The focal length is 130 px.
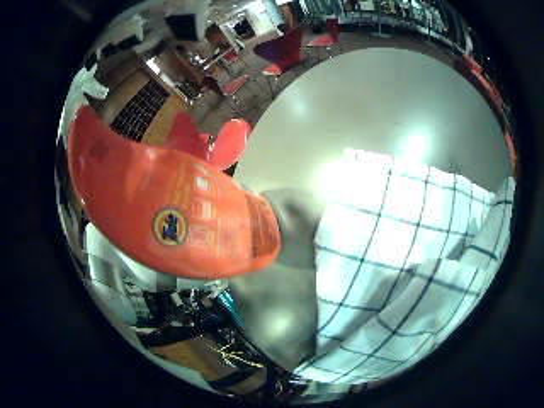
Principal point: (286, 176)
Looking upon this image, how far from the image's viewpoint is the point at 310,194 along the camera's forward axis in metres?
0.18

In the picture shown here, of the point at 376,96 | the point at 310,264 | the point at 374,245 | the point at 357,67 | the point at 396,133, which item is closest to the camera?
the point at 374,245

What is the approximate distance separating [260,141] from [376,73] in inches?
12.89

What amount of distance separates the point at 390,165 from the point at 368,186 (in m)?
0.04

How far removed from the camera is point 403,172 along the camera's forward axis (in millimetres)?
134

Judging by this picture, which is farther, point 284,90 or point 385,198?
point 284,90

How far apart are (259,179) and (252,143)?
8.8cm

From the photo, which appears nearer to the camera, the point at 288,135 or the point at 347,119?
the point at 347,119

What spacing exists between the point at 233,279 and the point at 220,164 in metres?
0.79

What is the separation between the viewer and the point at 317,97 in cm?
25.1

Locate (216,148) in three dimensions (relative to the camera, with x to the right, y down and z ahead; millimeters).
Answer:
(-573, -171, 911)

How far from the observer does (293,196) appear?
0.603ft

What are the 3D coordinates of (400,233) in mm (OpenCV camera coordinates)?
(130, 74, 109)

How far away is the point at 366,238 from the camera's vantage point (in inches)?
4.85

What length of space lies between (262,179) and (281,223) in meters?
0.08

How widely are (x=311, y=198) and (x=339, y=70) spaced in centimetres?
33.3

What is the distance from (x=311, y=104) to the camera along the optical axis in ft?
0.81

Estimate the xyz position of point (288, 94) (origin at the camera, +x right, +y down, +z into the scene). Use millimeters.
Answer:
(-4, -190, 292)

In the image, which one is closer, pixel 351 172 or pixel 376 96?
pixel 351 172

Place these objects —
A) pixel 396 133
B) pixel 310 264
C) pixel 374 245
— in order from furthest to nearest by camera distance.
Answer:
pixel 396 133 → pixel 310 264 → pixel 374 245

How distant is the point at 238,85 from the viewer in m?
1.35

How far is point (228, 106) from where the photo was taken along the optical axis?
7.223 ft

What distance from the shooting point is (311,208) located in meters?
0.17
